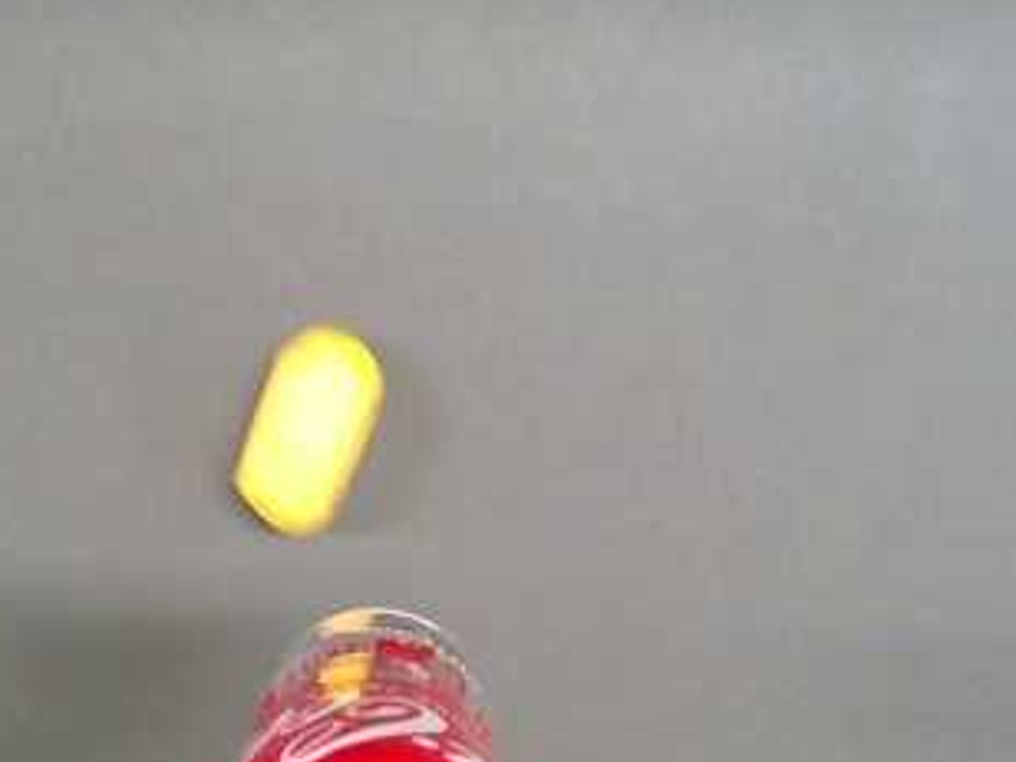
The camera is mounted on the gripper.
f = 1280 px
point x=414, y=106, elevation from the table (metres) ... 0.000
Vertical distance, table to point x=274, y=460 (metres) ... 0.042
